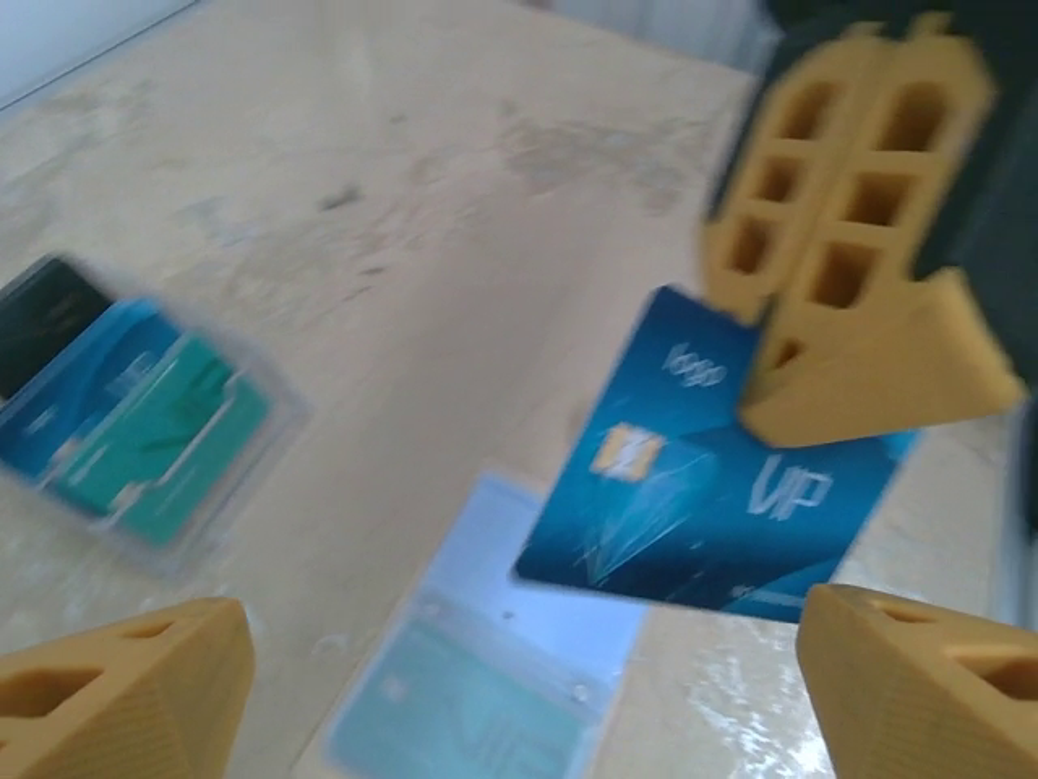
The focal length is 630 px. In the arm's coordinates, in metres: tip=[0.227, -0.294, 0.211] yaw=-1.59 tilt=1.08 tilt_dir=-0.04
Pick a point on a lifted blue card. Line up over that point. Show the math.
Lifted blue card: pixel (714, 487)
Where the gripper would land: (498, 757)
Error right in the picture ≈ 0.035 m
Error up in the picture ≈ 0.025 m
Picture right, in the arm's axes = (cos(yaw), sin(yaw)) = (cos(-1.59), sin(-1.59)) = (-0.019, -1.000)
Picture up, in the arm's axes = (-sin(yaw), cos(yaw)) = (1.000, -0.019)
Move = error right × picture right + error up × picture up = 0.035 × (-0.019, -1.000) + 0.025 × (1.000, -0.019) = (0.024, -0.035) m
New position = tip + move = (0.227, -0.294) + (0.024, -0.035) = (0.251, -0.329) m
Length of the move = √(0.024² + (-0.035)²) = 0.042 m
Lined up to begin with (within 0.02 m)? 0.042 ≥ 0.02, so no
